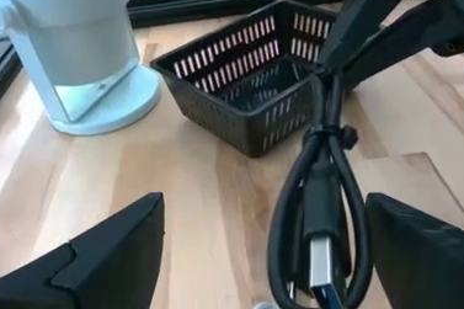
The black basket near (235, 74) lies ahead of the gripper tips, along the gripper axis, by 10.1in.
